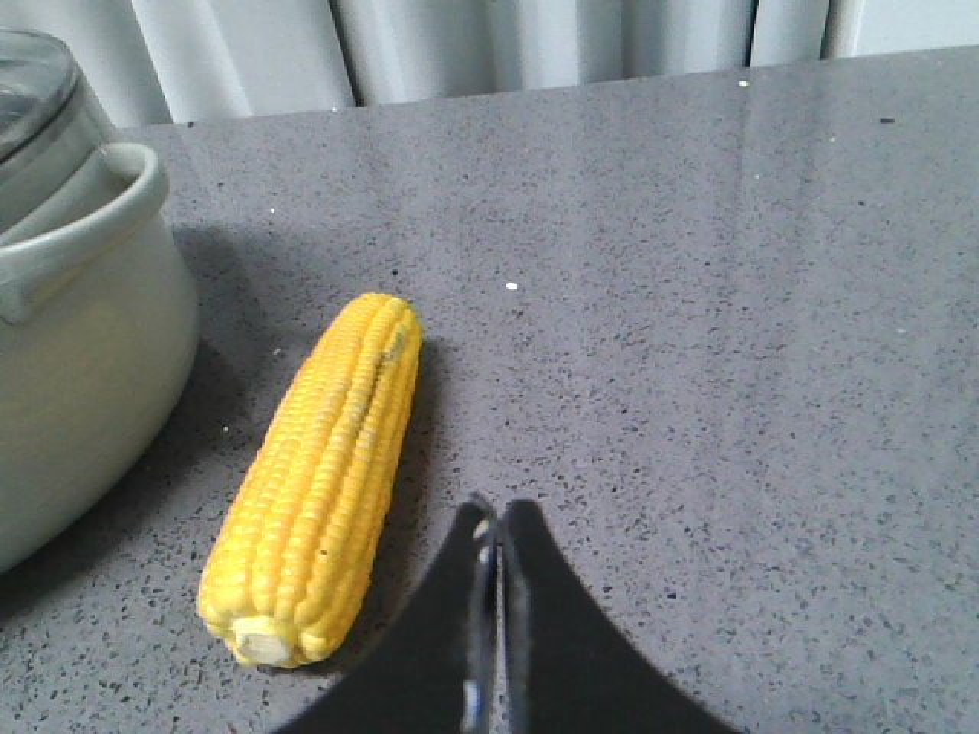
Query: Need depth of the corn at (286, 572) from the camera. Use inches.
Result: It's about 8.4 inches away.
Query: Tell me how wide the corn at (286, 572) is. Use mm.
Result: 45 millimetres wide.
